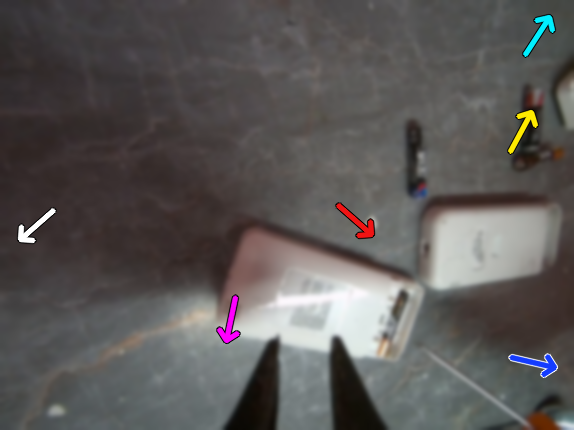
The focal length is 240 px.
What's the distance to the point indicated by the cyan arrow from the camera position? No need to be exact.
In camera coordinates, the point indicated by the cyan arrow has a depth of 17 cm.
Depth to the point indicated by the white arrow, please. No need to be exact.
The camera's distance to the point indicated by the white arrow comes out to 12 cm.
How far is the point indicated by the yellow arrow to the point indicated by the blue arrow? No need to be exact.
The distance of the point indicated by the yellow arrow from the point indicated by the blue arrow is about 24 cm.
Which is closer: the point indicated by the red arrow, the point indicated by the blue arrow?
Of the point indicated by the red arrow and the point indicated by the blue arrow, the one in front from the camera's view is the point indicated by the red arrow.
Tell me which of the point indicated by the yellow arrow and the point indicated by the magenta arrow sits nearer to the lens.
In the comparison between the point indicated by the yellow arrow and the point indicated by the magenta arrow, the closer to the camera is the point indicated by the magenta arrow.
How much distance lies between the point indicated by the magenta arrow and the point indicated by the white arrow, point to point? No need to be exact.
The distance of the point indicated by the magenta arrow from the point indicated by the white arrow is about 11 cm.
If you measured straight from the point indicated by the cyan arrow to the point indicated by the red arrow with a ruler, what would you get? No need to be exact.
A straight line from the point indicated by the cyan arrow to the point indicated by the red arrow would be 21 cm long.
